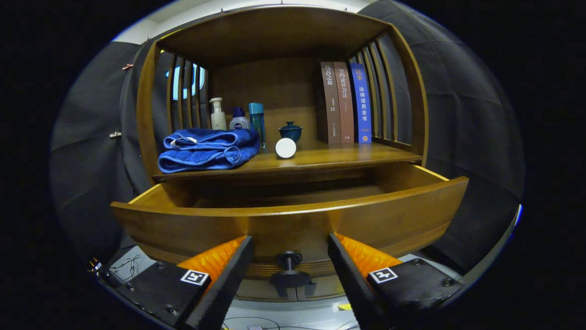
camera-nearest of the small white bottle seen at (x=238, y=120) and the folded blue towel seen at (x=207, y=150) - the folded blue towel
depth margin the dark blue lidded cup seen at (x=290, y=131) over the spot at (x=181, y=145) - 20.1 centimetres
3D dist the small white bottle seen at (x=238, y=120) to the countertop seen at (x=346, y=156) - 33.6 centimetres
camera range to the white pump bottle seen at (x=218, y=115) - 43.1 centimetres
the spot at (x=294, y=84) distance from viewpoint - 52.2 centimetres
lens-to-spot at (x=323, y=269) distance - 14.8 centimetres
